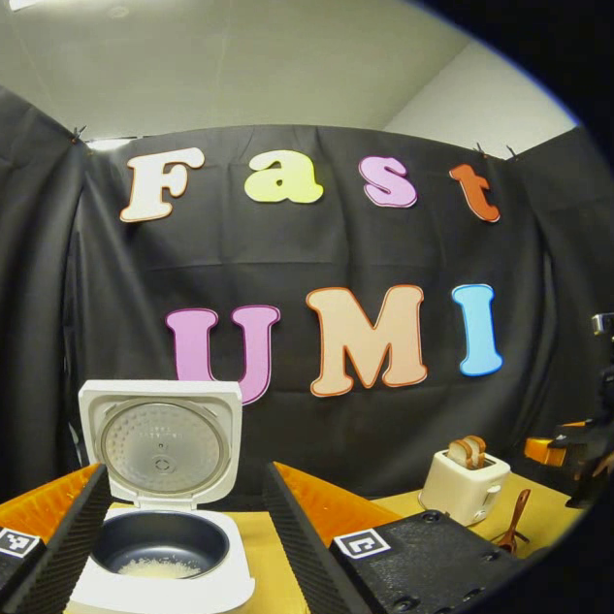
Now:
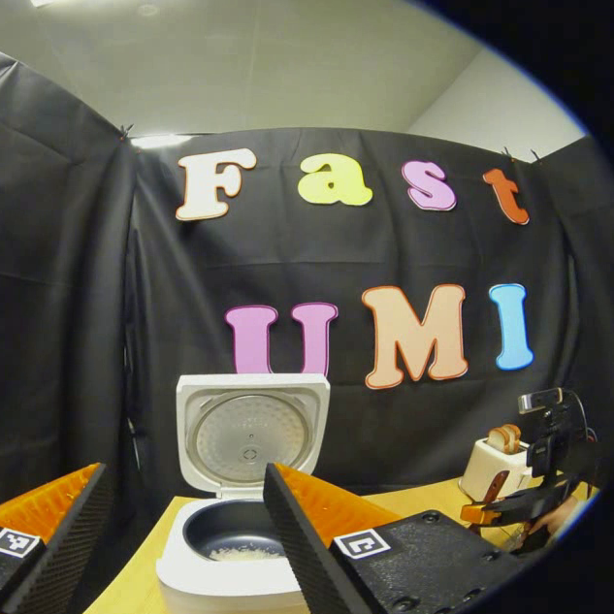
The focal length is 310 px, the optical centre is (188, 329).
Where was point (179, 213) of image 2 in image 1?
[124, 215]
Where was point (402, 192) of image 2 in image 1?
[357, 189]
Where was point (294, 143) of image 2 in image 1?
[245, 140]
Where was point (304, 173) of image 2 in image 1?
[252, 171]
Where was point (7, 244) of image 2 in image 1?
out of view
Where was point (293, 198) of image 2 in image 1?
[239, 197]
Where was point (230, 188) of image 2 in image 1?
[175, 188]
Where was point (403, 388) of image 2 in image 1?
[354, 396]
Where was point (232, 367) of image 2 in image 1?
[171, 371]
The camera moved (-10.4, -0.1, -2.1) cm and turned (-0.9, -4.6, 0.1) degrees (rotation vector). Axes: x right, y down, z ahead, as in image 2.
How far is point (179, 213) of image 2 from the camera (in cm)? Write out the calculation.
Match in image 1: (124, 215)
Lens distortion: too large to triangulate
Estimated depth: about 96.5 cm
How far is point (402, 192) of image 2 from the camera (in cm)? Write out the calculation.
Match in image 1: (357, 189)
Lens distortion: too large to triangulate
Estimated depth: about 68.2 cm
